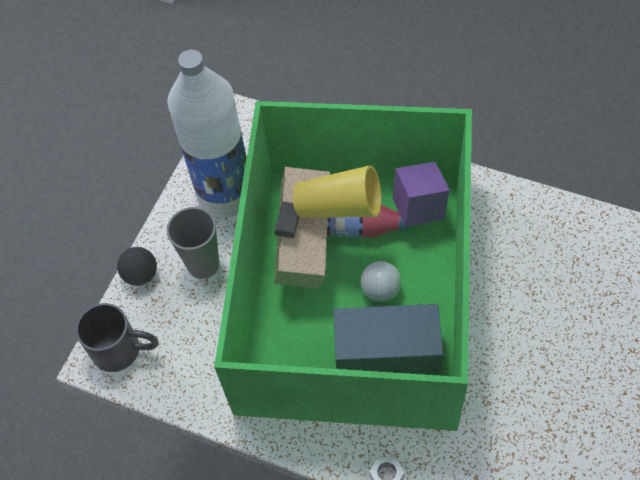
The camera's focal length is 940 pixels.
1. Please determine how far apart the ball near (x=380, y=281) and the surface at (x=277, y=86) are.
roughly 113 centimetres
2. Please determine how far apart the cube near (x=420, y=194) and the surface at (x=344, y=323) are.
roughly 21 centimetres
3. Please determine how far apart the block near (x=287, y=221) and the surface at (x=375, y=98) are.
roughly 108 centimetres
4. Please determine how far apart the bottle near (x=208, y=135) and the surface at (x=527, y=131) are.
roughly 116 centimetres
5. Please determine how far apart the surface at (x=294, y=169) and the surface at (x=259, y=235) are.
roughly 11 centimetres
